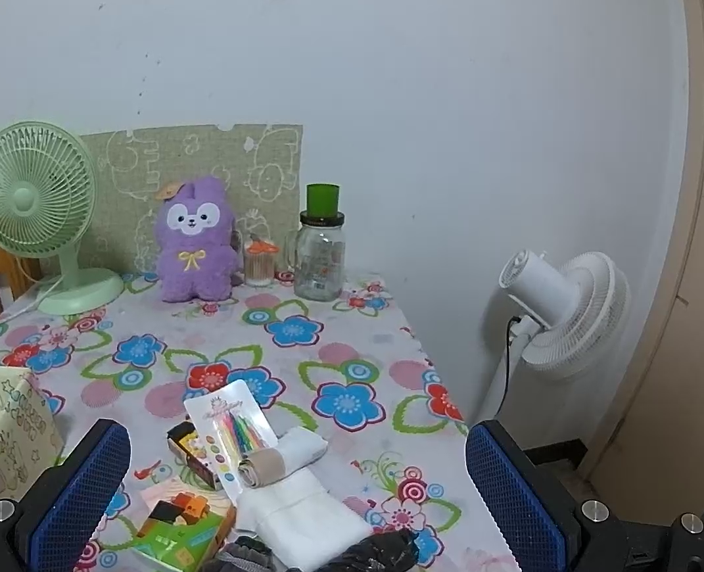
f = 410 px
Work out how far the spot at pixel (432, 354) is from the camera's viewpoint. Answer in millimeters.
941 millimeters
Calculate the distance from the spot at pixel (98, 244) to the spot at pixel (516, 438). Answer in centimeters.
127.0 centimeters
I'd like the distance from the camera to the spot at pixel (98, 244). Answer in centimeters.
69.2 centimeters
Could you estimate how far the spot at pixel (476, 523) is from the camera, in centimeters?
29.6 centimeters
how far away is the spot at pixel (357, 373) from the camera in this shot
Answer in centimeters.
49.4 centimeters
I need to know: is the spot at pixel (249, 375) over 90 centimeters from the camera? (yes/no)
no
